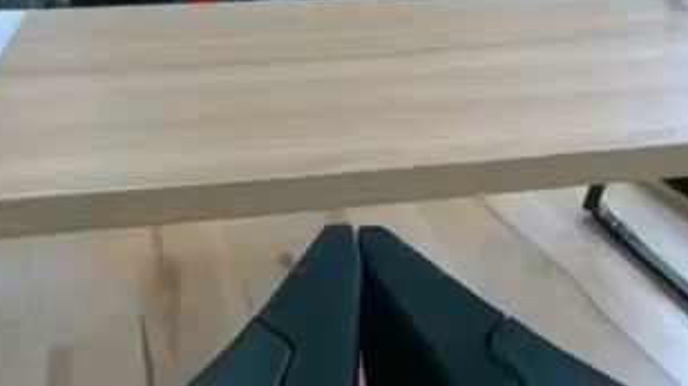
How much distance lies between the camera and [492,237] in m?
0.450

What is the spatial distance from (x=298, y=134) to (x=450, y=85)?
0.223 ft

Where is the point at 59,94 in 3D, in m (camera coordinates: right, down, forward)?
(-0.097, -0.033, 0.240)

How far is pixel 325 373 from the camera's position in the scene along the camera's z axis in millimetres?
66

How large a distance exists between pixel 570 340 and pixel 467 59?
6.37 inches

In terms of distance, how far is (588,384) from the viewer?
6.6 cm

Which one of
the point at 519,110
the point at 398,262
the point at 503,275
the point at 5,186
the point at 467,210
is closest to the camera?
the point at 398,262

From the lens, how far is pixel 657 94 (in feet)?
0.834

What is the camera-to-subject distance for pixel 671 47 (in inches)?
11.91

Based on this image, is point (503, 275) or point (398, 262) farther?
point (503, 275)

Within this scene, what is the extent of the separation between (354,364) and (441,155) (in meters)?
0.144

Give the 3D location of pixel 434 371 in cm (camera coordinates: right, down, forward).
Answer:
(0.9, 1.8, 7.5)

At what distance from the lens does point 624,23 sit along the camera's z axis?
33.7 cm

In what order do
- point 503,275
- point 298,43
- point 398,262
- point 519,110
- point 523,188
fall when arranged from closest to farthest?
point 398,262 < point 523,188 < point 519,110 < point 298,43 < point 503,275

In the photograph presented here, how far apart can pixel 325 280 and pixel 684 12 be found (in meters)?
0.329

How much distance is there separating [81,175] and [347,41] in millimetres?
144

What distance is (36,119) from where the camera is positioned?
8.68 inches

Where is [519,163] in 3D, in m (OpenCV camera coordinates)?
(0.049, -0.009, 0.209)

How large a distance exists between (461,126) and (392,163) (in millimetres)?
36

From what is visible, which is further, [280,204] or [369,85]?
[369,85]

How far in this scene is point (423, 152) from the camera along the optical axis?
208mm

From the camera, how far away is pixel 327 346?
7.1 centimetres

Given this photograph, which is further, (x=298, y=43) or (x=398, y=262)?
(x=298, y=43)
